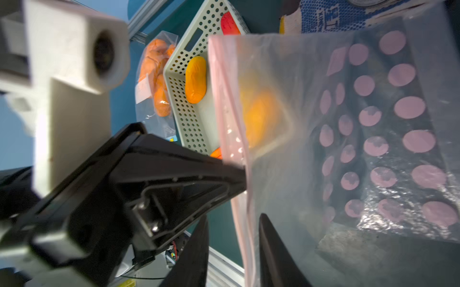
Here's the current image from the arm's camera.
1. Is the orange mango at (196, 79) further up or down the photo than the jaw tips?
Up.
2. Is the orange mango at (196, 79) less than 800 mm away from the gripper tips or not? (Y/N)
Y.
